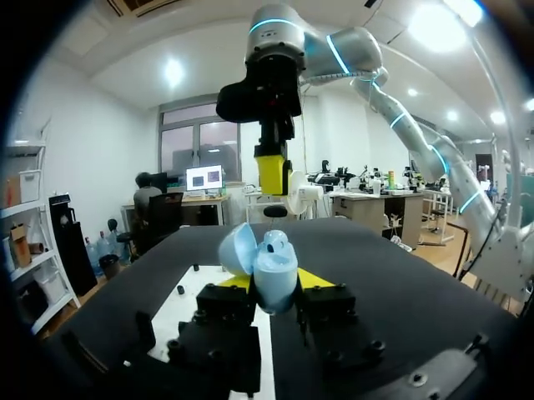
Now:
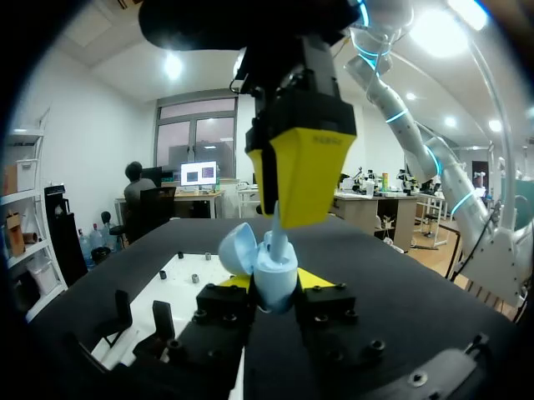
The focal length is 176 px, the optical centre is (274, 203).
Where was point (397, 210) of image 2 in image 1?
[404, 208]
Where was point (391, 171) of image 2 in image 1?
[397, 168]
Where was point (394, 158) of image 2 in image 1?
[399, 155]
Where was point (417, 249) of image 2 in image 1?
[425, 246]
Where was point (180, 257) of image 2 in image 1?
[196, 270]
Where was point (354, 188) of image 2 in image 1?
[360, 187]
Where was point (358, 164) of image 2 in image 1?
[363, 162]
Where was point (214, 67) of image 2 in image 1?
[214, 70]
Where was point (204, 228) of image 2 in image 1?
[215, 236]
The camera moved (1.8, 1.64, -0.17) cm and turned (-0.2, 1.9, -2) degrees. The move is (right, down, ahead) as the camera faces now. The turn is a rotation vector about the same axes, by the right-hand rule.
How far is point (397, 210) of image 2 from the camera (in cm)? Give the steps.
Match in image 1: (404, 208)
Lens distortion: too large to triangulate
Estimated depth ≈ 148.1 cm
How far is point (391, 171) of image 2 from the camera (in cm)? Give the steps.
Match in image 1: (397, 168)
Lens distortion: too large to triangulate
Estimated depth ≈ 286.9 cm
